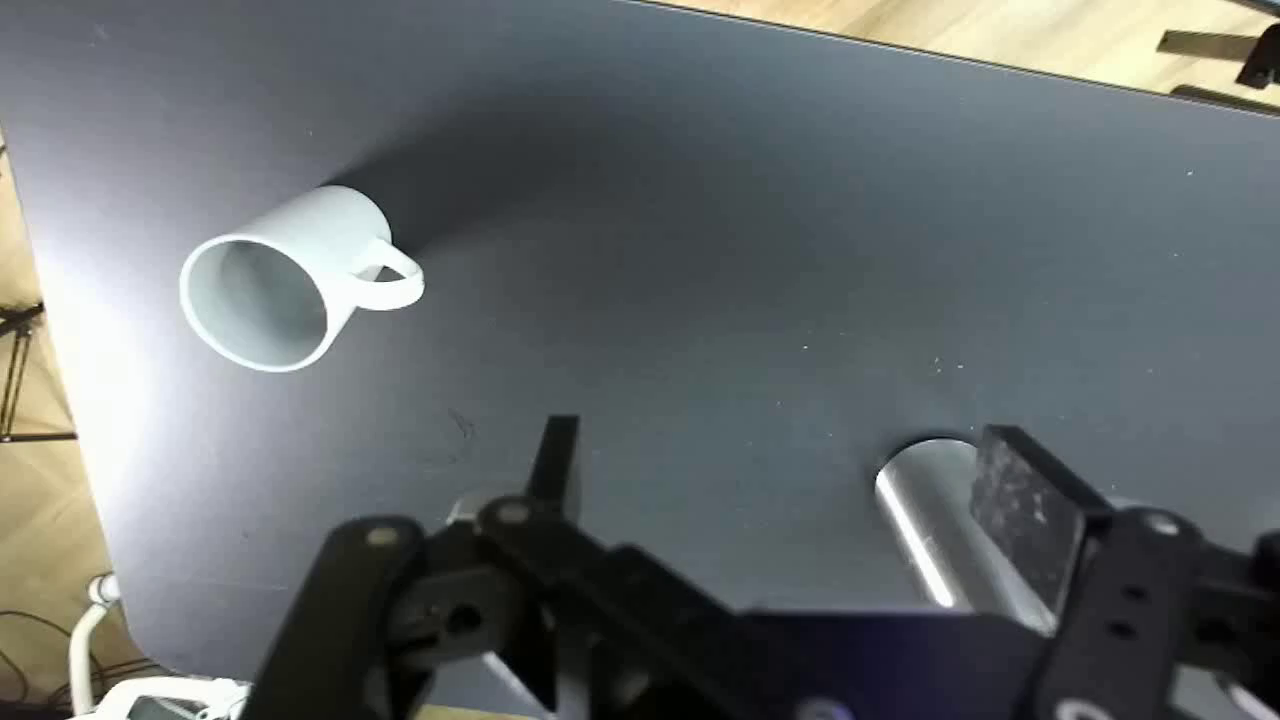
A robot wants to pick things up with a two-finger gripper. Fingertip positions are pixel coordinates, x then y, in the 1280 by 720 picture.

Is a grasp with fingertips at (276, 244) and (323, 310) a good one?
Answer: No

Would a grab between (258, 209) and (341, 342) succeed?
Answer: Yes

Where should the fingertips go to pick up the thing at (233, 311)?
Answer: [[252, 209], [344, 340]]

